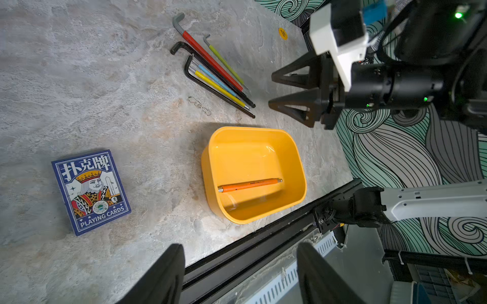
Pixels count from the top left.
lateral gap from the gripper to the blue playing-card box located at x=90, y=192 - 192 millimetres left
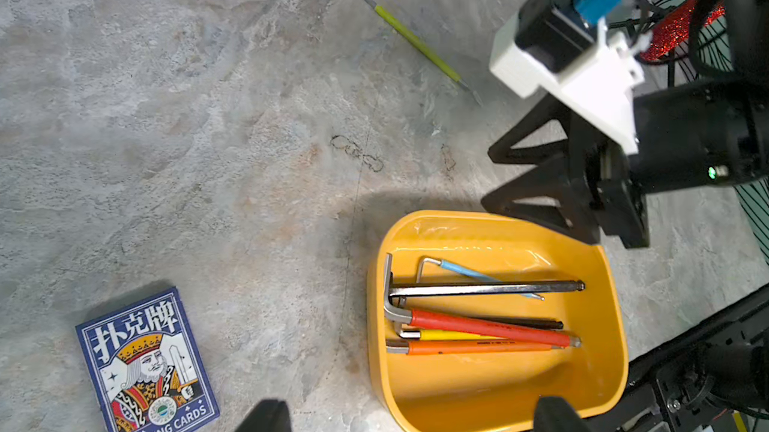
lateral gap from the gripper to the green-sleeved hex key located at x=416, y=41 - 6 millimetres right
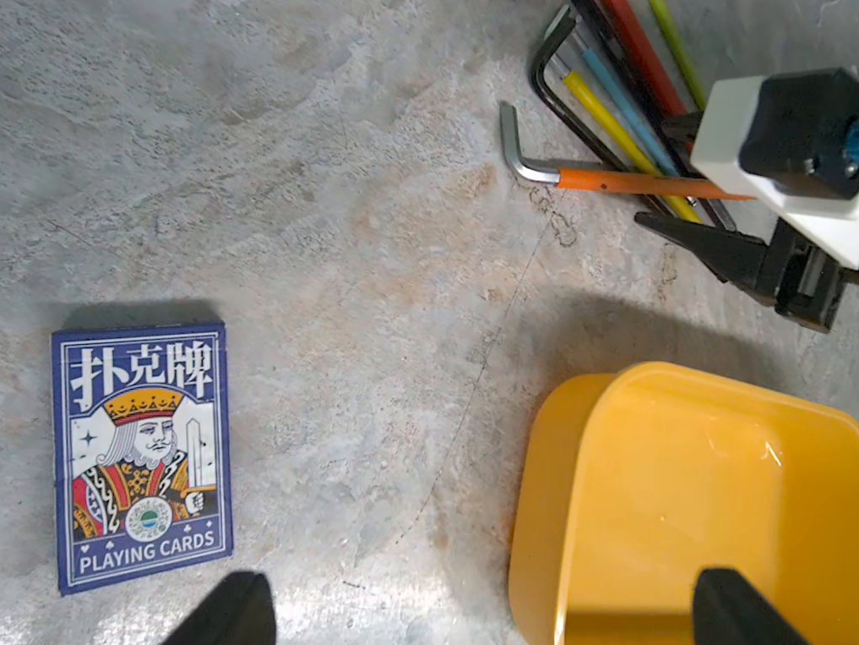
lateral gap from the gripper to the box located at x=692, y=514 - 136 millimetres right
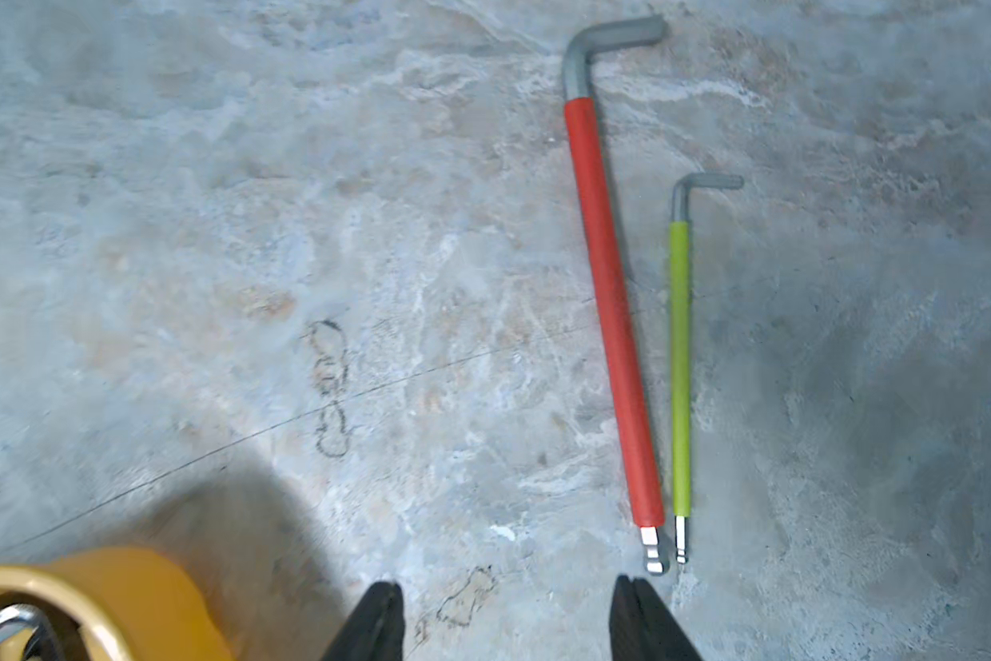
lateral gap from the gripper to the thicker red hex key located at x=611, y=311 - 49 millimetres right
